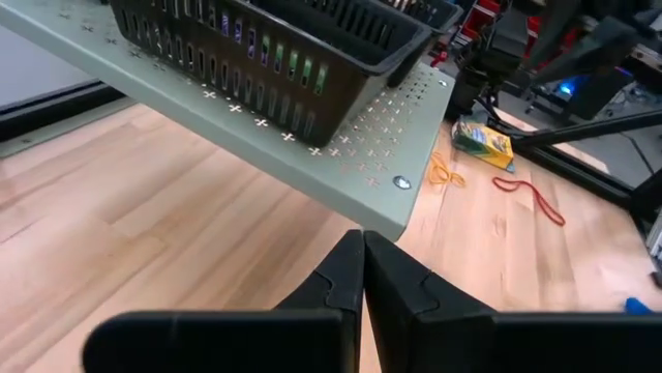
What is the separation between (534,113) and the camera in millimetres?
3369

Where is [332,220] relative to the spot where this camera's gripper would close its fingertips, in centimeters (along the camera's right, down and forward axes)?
(-1.1, 1.3, 24.5)

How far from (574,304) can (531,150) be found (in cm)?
32.5

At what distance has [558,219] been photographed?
0.50 metres

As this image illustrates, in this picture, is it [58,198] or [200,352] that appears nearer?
[200,352]

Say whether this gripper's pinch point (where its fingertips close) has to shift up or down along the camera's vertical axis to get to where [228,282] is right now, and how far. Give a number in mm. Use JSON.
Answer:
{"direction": "down", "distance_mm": 55}

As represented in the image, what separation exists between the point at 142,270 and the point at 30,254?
0.07 meters

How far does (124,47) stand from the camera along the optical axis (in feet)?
0.60

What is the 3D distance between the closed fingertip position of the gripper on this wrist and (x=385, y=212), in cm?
4.8

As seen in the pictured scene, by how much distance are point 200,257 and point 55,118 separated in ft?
0.70

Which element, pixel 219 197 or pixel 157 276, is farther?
pixel 219 197

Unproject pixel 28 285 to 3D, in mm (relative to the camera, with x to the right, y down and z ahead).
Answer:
(-205, 64, 222)

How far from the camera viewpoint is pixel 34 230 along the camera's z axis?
0.816 feet

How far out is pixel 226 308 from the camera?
0.830ft

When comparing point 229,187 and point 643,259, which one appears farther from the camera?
point 643,259

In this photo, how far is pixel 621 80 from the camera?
3.12m

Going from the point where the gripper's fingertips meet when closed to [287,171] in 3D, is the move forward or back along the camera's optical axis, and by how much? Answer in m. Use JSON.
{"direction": "forward", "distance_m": 0.050}

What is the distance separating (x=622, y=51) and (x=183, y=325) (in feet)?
1.32

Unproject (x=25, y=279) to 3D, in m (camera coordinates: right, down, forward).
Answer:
(-0.208, 0.060, 0.224)

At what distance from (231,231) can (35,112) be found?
8.45 inches

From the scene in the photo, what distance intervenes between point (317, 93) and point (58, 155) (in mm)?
292

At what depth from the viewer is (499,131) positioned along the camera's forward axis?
61.7 cm

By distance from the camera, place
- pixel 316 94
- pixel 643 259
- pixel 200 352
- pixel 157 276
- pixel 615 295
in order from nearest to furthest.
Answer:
pixel 200 352 → pixel 316 94 → pixel 157 276 → pixel 615 295 → pixel 643 259

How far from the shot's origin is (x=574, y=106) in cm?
338.8

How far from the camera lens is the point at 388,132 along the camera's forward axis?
210 mm

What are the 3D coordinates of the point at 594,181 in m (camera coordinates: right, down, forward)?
(0.472, -0.014, 0.600)

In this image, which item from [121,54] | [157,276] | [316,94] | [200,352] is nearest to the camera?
[200,352]
